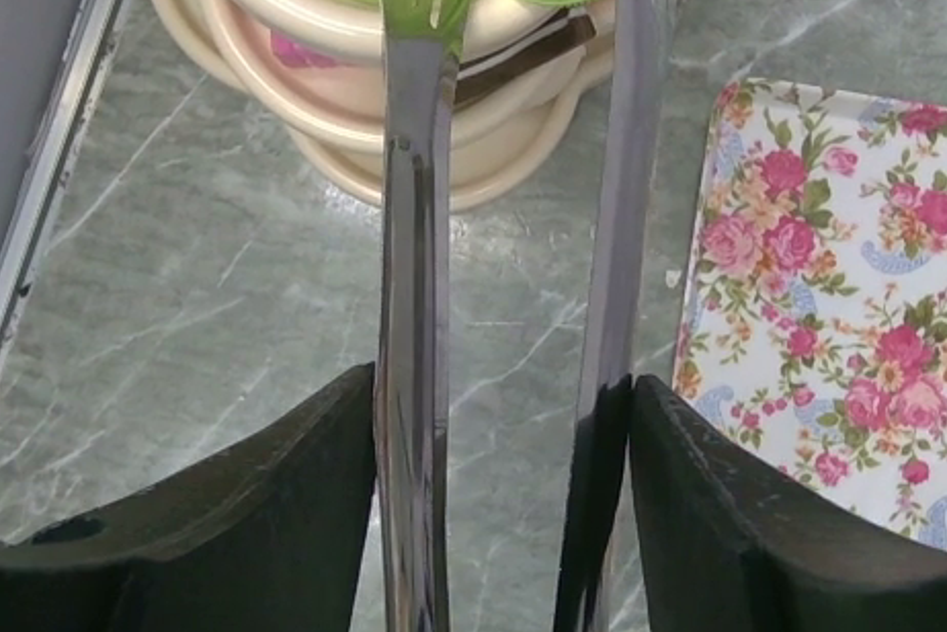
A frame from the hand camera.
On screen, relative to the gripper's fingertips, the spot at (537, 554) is lower.
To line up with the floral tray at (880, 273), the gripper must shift right.
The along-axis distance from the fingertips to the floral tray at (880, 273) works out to 21.4 centimeters.
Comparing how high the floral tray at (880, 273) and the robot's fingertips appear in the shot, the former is higher.
